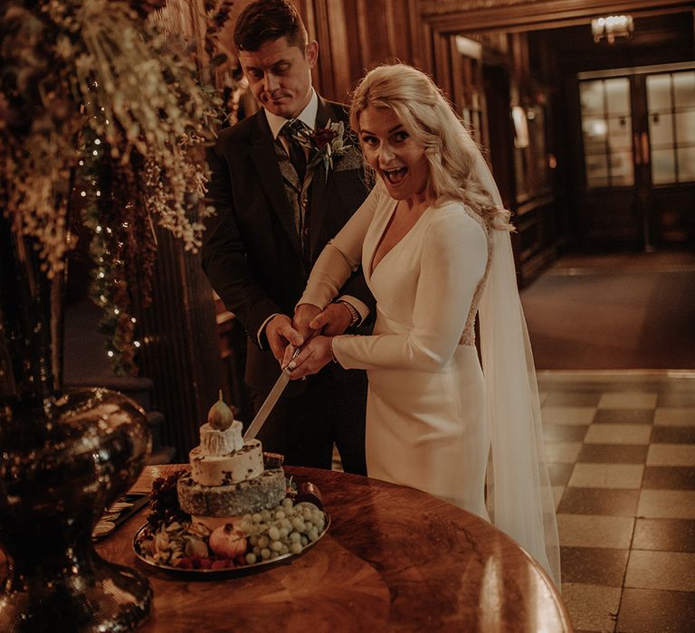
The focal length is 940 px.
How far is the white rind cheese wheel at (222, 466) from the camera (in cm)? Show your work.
Edge pixels: (190, 467), (263, 460)
Actual size ≈ 12.9 cm
Apparent size = √((263 - 190)² + (467 - 460)²) = 73 px
Distance = focal length · actual size / apparent size = 940 · 12.9 / 73 = 166.1 cm
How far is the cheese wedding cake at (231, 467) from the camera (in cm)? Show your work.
Edge pixels: (221, 394), (221, 522)
Actual size ≈ 22.4 cm
Apparent size = 522 - 394 = 128 px
Distance = focal length · actual size / apparent size = 940 · 22.4 / 128 = 164.5 cm
